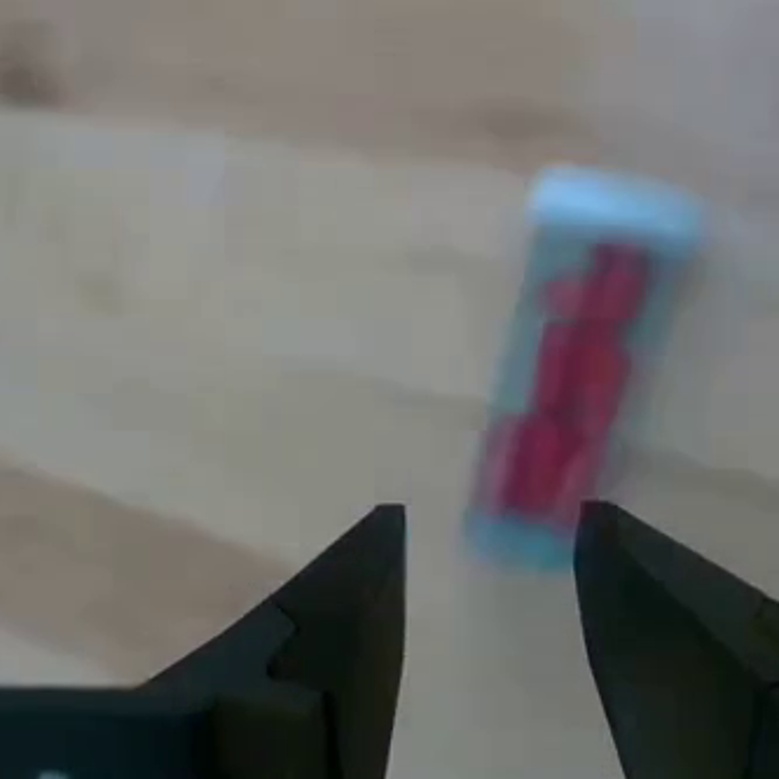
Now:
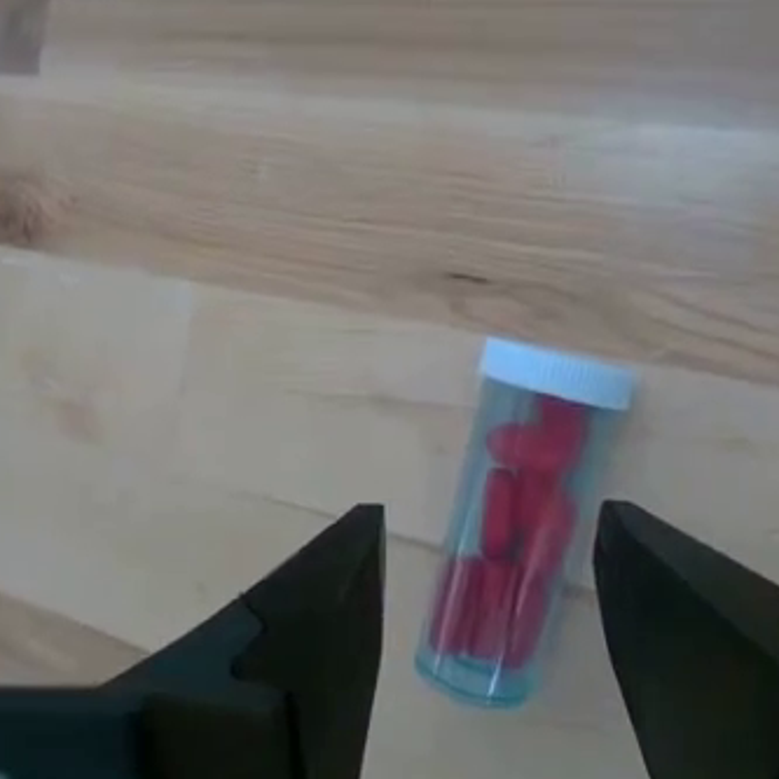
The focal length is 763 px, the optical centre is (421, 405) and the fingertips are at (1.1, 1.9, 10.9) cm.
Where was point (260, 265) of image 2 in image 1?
[294, 113]
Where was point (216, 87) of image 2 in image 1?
out of view
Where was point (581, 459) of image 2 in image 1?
[642, 310]
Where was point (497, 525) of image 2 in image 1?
[549, 384]
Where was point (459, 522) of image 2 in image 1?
[509, 382]
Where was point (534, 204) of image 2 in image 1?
[584, 33]
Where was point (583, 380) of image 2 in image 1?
[643, 228]
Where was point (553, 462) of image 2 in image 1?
[611, 315]
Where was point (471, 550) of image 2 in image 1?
[521, 412]
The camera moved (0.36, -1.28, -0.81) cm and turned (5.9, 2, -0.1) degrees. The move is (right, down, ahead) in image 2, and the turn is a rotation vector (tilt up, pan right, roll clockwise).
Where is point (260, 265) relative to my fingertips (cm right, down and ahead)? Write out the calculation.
Same point in image 1: (294, 113)
Lens distortion: small
With the camera's turn undone = (294, 113) rotated by (-5.9, -2, 0.1) degrees = (272, 198)
Shift in y = 198 − 265 = -67 px
Pixels from centre = 198 − 405 = -207 px
Depth = (focal length × move down − pixels from centre × move ahead) / shift = (763 × (-1.28) − (-207) × (-0.81)) / (-67) = (-976.64 − 167.67) / (-67) = -1144.31 / (-67) = 17.1 cm
Right of the camera = (x − centre x) × depth / focal length = (260 − 421) × 17.1 / 763 = -3.6 cm
Down from the camera = (y − centre y) × depth / focal length = (265 − 405) × 17.1 / 763 = -3.1 cm
Offset = (right, down, depth) − fingertips = (-3.6, -3.1, 17.1) − (1.1, 1.9, 10.9) = (-4.7, -5.0, 6.2) cm
If I closed now, would that point be between the fingertips? no
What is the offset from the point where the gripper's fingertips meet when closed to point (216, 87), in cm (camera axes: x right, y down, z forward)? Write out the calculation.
Same point in image 1: out of view, so can't triangulate
Depth by eye ≈ 17.2 cm
Right of the camera = (x − centre x) × depth / focal length = (216 − 421) × 17.2 / 763 = -4.6 cm
Down from the camera = (y − centre y) × depth / focal length = (87 − 405) × 17.2 / 763 = -7.2 cm
Offset = (right, down, depth) − fingertips = (-4.6, -7.2, 17.2) − (1.1, 1.9, 10.9) = (-5.7, -9.1, 6.3) cm
If I closed now, would that point be between the fingertips? no
